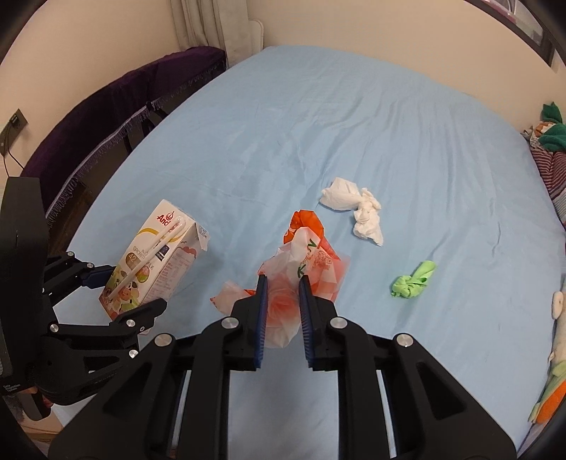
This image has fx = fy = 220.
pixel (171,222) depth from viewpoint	6.4 in
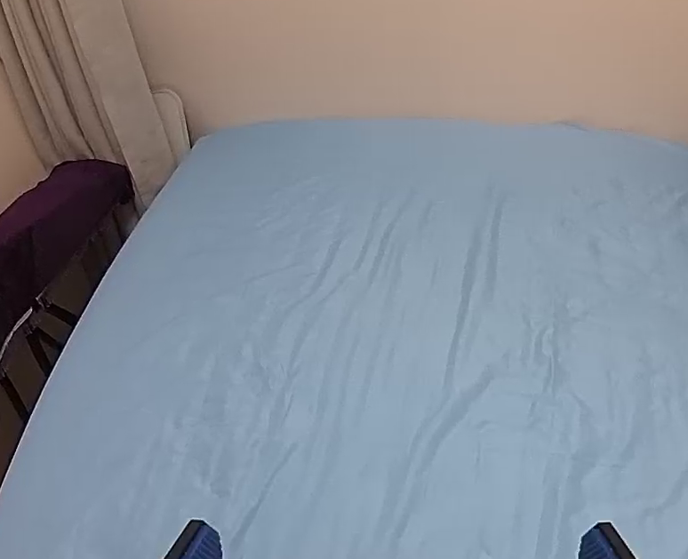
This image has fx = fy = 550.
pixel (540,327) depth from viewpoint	32.9 in
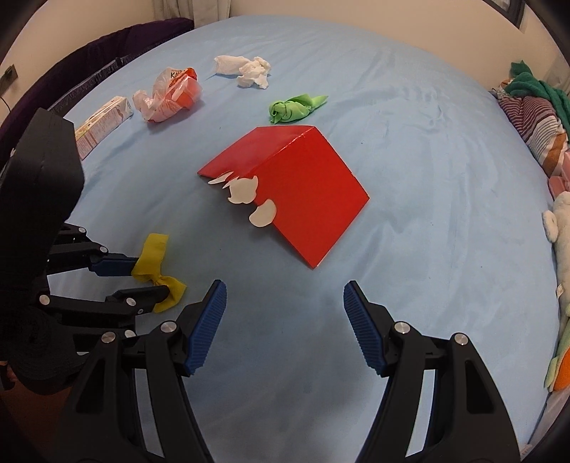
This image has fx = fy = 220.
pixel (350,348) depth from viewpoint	5.5 in
